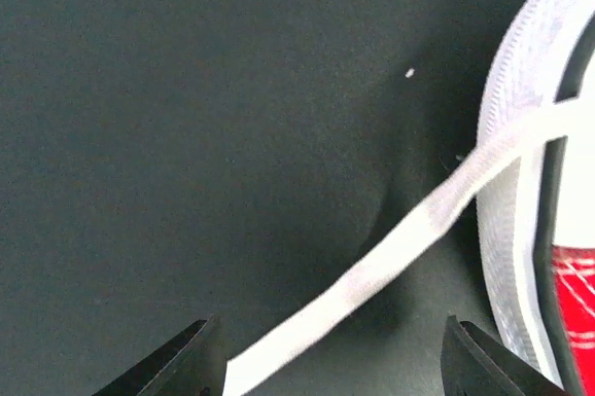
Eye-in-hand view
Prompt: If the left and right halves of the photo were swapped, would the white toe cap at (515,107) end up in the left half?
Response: Yes

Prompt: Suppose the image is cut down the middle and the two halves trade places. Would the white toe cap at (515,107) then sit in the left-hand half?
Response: Yes

